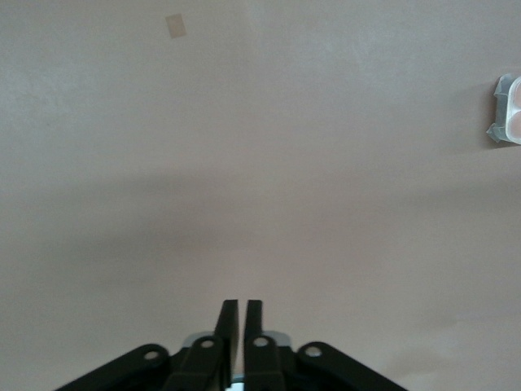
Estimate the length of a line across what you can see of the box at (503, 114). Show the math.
Actual span ≈ 10.1 cm
Edges: (503, 75), (503, 141)
Apparent span = 141 − 75 = 66 px
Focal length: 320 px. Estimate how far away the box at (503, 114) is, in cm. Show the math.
Depth = focal length × actual span / apparent span = 320 × 10.1 / 66 = 49.0 cm
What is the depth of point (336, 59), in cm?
47.5
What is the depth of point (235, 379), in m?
0.240
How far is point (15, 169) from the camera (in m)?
0.510
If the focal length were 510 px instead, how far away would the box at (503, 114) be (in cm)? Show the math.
Depth = focal length × actual span / apparent span = 510 × 10.1 / 66 = 78.0 cm
